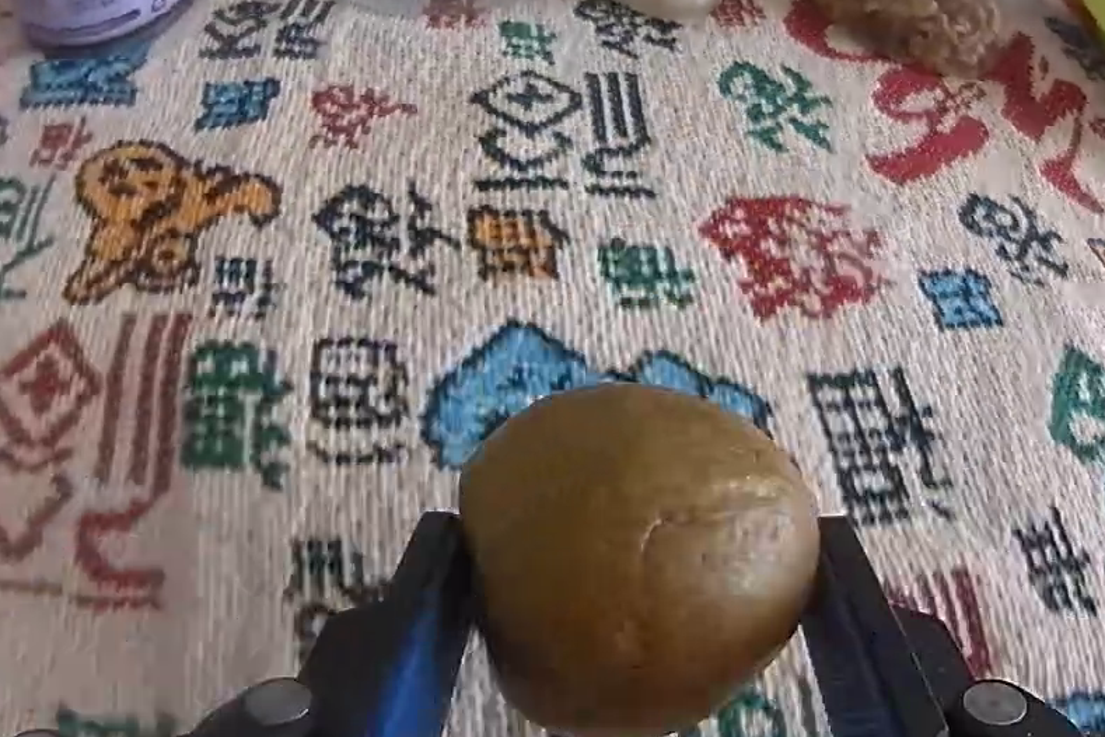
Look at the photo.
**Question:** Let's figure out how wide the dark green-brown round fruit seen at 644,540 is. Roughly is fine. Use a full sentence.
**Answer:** The span of the dark green-brown round fruit seen at 644,540 from edge to edge is 4 cm.

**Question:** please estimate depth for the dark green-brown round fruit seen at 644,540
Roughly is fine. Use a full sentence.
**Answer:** Seen from the camera, the dark green-brown round fruit seen at 644,540 lies at a depth of 9 cm.

